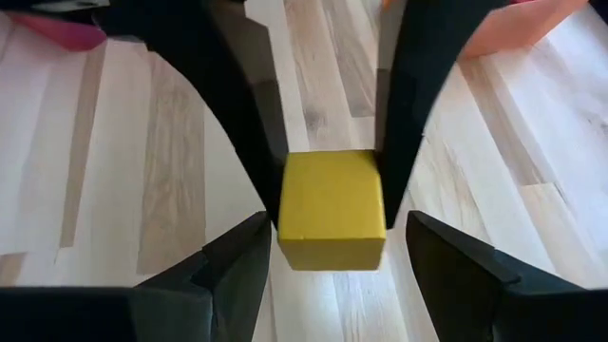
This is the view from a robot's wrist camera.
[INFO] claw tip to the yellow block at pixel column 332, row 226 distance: 1.0 inches
